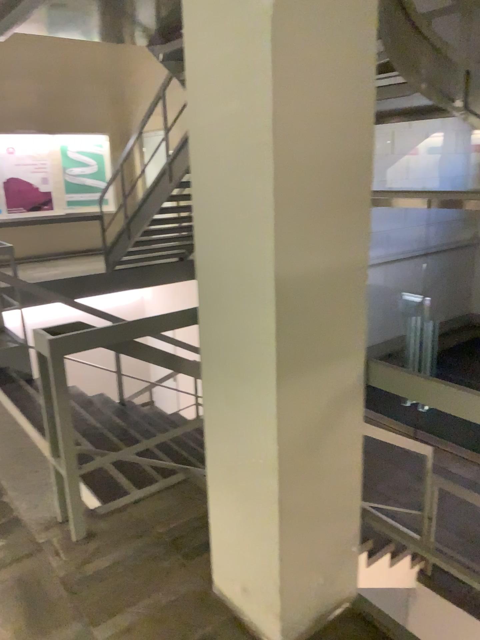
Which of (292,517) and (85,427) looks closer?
(292,517)

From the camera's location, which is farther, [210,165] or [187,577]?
[187,577]

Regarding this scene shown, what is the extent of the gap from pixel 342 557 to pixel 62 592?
104 cm

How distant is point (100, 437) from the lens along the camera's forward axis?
3.90 metres

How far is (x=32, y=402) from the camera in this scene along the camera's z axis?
13.0 ft

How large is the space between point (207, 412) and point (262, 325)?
42 cm

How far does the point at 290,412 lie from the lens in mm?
1502

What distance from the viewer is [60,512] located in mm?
2303

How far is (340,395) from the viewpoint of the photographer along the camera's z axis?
1.61 meters

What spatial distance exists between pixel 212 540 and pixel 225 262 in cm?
97

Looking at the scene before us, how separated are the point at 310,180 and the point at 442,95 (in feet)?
9.00

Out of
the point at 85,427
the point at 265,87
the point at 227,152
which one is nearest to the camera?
the point at 265,87

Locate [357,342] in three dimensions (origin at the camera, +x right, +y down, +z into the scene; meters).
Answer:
(0.35, 0.09, 1.58)

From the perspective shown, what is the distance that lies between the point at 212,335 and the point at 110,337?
27.3 inches

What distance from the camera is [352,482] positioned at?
1.73m

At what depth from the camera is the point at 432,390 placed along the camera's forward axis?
4.98ft

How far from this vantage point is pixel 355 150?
141cm

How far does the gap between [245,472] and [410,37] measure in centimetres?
312

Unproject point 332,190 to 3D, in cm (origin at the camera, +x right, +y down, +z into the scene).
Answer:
(25, -33, 143)

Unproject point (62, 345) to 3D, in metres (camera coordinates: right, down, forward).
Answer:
(-0.69, 0.13, 2.09)

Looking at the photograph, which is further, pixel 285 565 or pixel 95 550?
pixel 95 550

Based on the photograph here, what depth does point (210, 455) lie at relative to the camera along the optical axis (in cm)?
174

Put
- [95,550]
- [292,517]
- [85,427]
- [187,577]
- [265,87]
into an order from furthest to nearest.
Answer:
[85,427] > [95,550] > [187,577] > [292,517] > [265,87]
